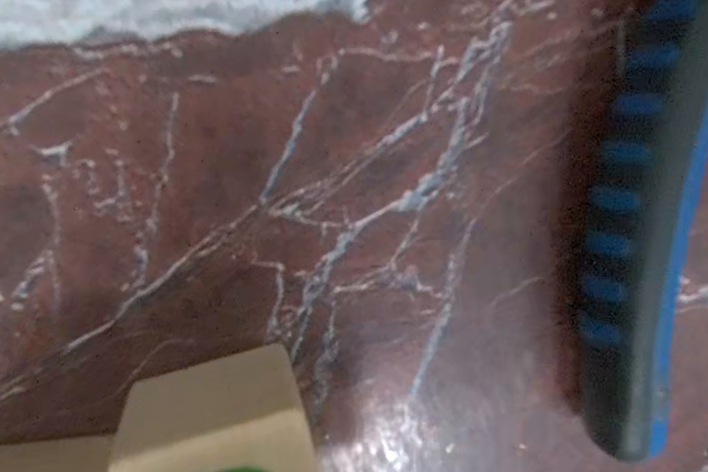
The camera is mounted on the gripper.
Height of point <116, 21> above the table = 0 inches
